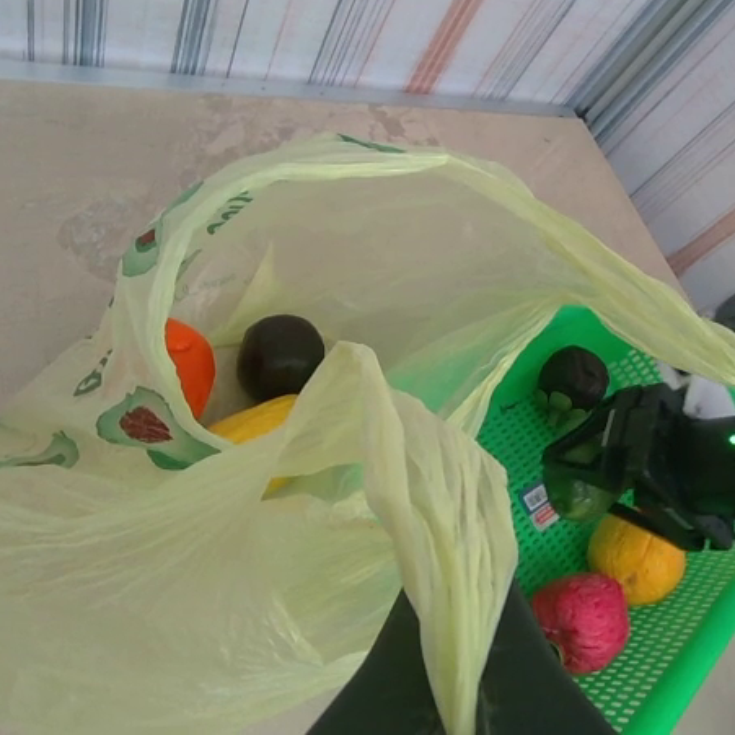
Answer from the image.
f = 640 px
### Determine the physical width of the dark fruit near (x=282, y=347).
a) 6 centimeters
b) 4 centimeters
a

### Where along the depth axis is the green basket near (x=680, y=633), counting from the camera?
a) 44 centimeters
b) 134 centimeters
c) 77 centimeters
a

